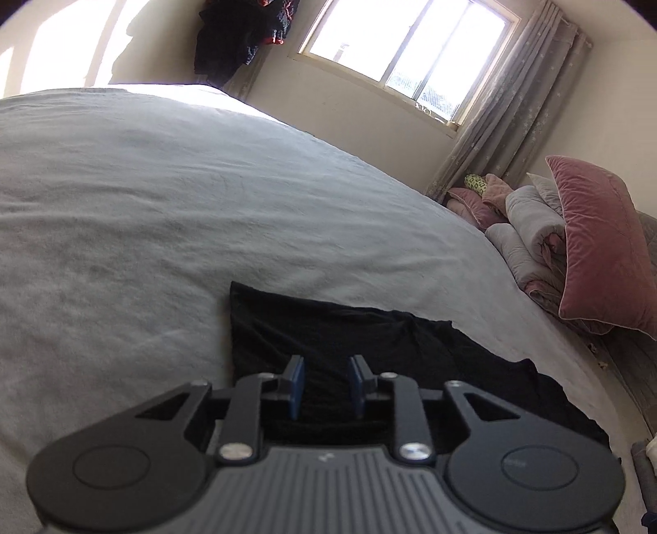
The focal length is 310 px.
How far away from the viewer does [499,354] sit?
0.384m

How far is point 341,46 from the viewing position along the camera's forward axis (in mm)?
1846

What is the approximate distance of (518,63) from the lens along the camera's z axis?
147.3 cm

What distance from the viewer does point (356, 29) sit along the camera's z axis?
1.754m

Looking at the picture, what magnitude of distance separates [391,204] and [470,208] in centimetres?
122.3

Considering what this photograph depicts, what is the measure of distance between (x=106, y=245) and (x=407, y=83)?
2.544 metres

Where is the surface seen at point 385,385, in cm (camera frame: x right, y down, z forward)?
(2.0, 3.3, 10.0)

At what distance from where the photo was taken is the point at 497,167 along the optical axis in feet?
6.472

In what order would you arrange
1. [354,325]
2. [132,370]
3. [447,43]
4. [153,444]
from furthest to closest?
[447,43] → [354,325] → [132,370] → [153,444]

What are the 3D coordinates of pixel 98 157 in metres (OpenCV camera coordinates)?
(-0.301, -0.175, 0.293)

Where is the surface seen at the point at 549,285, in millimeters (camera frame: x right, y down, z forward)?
(718, -14, 799)

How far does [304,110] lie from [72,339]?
2.375 meters

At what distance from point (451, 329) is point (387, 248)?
0.187 metres

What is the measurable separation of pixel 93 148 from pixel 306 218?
337 mm

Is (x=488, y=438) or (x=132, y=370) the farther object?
(x=132, y=370)

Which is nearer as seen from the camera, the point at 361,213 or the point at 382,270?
the point at 382,270

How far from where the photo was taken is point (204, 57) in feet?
4.761

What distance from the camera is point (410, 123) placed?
2.034m

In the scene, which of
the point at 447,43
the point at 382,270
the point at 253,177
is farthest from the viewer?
the point at 447,43

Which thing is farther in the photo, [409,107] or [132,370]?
[409,107]

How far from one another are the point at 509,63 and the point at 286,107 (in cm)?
178.4

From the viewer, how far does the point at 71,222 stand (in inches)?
7.55

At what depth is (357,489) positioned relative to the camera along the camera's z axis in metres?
0.050
